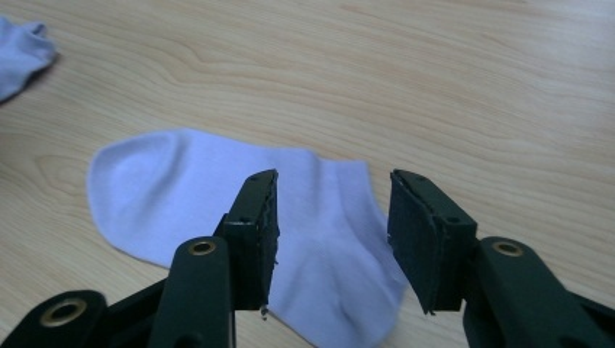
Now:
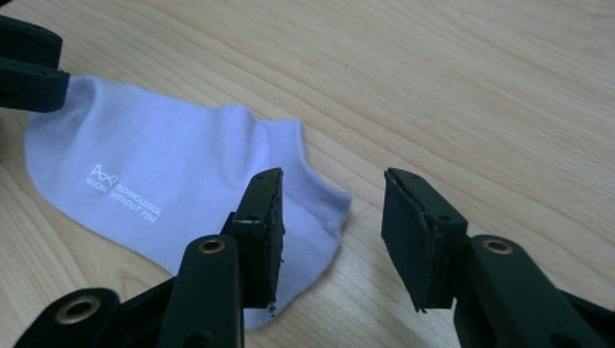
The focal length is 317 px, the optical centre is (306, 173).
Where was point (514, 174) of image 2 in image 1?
[154, 29]
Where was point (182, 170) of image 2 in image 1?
out of view
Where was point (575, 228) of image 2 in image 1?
[172, 43]
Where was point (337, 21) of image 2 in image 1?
out of view
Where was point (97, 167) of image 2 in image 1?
moved
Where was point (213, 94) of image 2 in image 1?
out of view
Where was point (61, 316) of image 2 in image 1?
on the gripper
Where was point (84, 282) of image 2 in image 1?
out of view
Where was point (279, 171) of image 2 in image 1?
on the gripper
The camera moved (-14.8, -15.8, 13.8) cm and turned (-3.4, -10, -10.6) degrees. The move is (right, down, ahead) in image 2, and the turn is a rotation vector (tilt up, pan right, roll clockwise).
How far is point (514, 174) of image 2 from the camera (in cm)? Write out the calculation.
Same point in image 1: (154, 29)
Lens distortion: small
With the camera's turn undone = (154, 29) rotated by (3.4, 10, 10.6) degrees = (243, -5)
Parallax in x = 243 - 514 = -271 px
Pixels from centre = 243 - 306 = -63 px
Depth = (focal length · move right - pixels from centre · move ahead) / parallax = (317 · (-14.8) - (-63) · 13.8) / (-271) = (-4691.6 - (-869.4)) / (-271) = -3822.2 / (-271) = 14.1 cm
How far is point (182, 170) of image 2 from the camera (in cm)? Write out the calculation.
Same point in image 1: out of view, so can't triangulate
Depth by eye ≈ 15.5 cm
